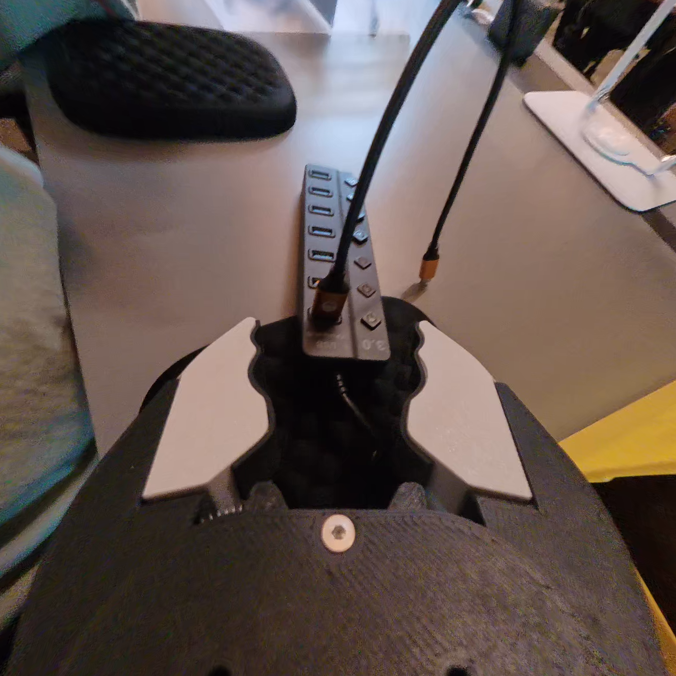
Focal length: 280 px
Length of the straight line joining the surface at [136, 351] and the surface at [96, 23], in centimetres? 28.3 centimetres
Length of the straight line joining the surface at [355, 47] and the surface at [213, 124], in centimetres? 25.6 centimetres
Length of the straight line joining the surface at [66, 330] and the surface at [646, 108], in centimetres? 234.2 centimetres
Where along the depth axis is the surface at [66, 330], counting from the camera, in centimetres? 15.8 centimetres
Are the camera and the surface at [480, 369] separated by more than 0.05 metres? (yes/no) yes
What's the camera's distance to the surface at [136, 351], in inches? 6.3 inches
